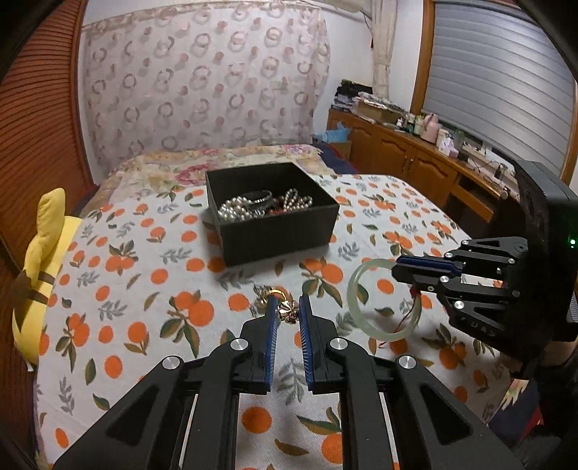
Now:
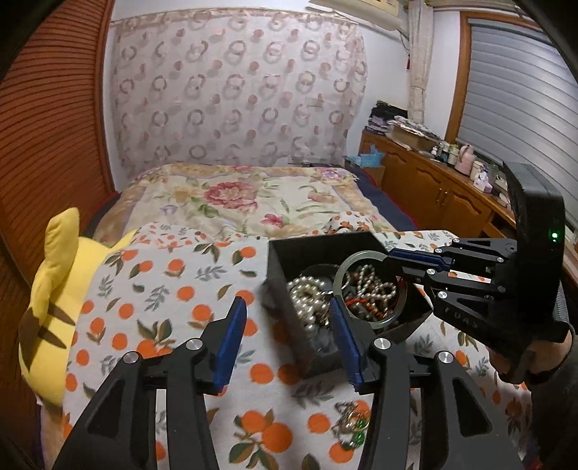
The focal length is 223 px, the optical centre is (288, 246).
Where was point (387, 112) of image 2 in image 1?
[352, 90]
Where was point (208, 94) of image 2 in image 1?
[177, 87]
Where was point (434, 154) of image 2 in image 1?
[399, 125]
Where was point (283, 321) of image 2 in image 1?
[215, 226]
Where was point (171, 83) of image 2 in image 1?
[140, 79]
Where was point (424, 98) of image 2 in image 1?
[388, 74]
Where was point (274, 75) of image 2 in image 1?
[239, 62]
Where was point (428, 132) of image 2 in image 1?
[392, 105]
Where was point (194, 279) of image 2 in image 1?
[155, 213]
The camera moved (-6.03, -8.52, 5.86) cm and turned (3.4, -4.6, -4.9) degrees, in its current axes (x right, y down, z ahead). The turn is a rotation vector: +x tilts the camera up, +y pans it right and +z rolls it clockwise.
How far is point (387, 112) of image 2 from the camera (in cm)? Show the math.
Same point in image 1: (352, 90)
Lens distortion: too large to triangulate
Depth ≈ 166.1 cm
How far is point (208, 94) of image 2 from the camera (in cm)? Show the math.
Same point in image 1: (177, 87)
Lens distortion: too large to triangulate
Depth ≈ 143.8 cm
